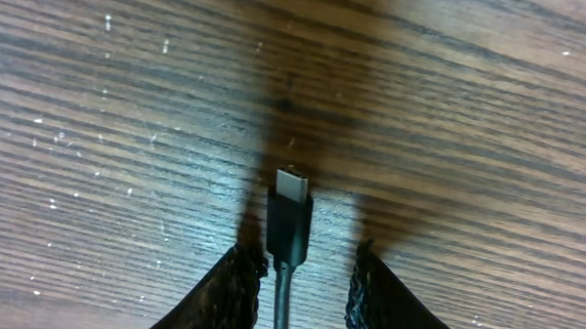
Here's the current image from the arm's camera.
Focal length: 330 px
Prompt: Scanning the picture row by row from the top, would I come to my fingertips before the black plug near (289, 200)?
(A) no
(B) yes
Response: A

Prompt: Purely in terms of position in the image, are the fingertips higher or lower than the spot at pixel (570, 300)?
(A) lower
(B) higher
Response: B

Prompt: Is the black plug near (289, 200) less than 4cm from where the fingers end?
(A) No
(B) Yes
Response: B

